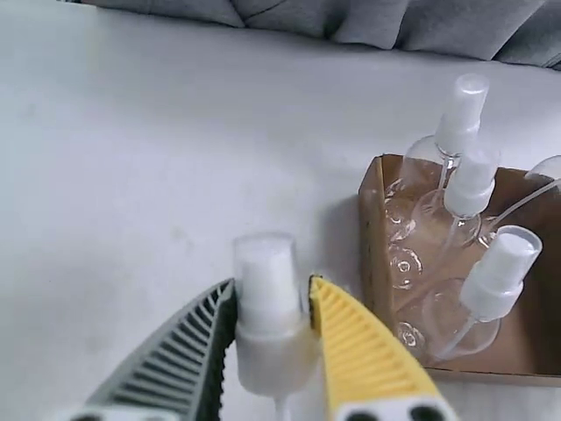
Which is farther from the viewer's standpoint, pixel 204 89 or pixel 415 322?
pixel 204 89

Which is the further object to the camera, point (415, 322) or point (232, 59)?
point (232, 59)

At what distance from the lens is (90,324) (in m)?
0.262

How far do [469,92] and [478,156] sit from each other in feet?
0.148

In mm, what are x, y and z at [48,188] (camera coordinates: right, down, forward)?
(-180, -18, 308)

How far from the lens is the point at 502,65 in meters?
0.447

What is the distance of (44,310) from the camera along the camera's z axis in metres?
0.263

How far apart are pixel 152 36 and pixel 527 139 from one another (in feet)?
1.284

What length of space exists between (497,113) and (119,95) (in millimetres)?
372

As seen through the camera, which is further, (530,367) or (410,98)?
(410,98)

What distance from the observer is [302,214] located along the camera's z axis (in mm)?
322

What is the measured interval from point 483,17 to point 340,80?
13.6 cm

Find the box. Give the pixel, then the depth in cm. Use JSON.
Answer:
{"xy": [372, 229], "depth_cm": 28.2}

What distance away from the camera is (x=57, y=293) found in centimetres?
27.0

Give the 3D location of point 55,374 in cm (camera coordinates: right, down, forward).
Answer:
(-14.0, 10.1, 24.5)

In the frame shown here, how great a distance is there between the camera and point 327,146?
1.180 feet

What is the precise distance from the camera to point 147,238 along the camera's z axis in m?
0.297

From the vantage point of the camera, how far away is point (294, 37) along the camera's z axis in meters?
0.427
